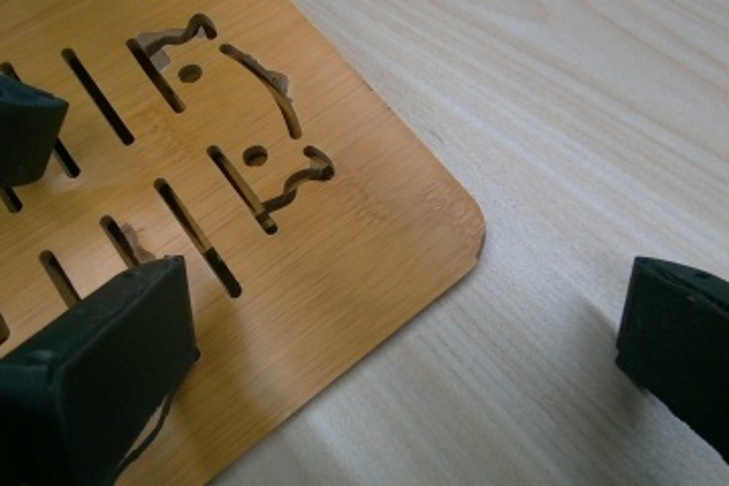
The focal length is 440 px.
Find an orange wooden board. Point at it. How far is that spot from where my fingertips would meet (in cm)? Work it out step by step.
Where the fingertips would meet: pixel (400, 268), depth ≈ 11.2 cm
Orange wooden board: pixel (377, 241), depth ≈ 10.6 cm
Forward = object depth − fingertip depth = 10.6 − 11.2 = -0.6 cm
Right of the fingertips ≈ -0.6 cm
Down from the fingertips ≈ -0.7 cm
Straight-line distance = √(forward² + right² + down²) = √((-0.6)² + (-0.6)² + (-0.7)²) = 1.1 cm
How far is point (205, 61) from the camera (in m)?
0.120
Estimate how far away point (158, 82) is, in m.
0.119
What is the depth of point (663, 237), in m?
0.108
